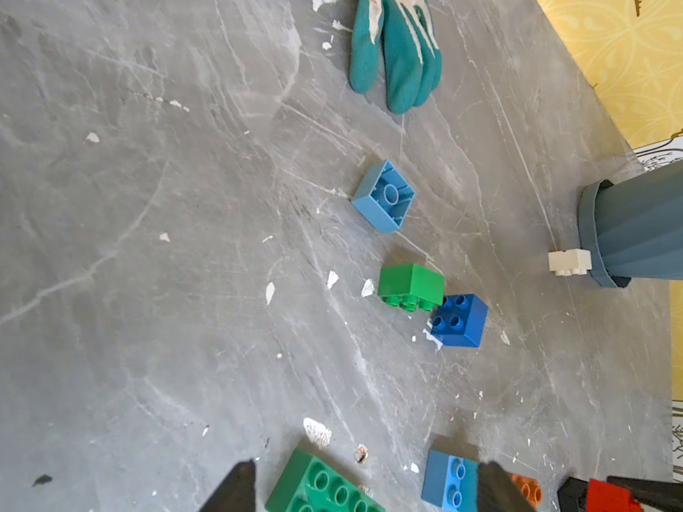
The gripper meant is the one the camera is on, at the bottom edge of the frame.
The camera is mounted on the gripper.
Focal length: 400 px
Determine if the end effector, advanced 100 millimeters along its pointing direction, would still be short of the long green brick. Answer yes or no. No.
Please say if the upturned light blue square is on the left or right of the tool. Right.
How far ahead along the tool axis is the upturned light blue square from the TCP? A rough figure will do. About 186 millimeters.
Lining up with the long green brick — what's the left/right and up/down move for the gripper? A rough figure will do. Left: 18 millimeters, down: 115 millimeters.
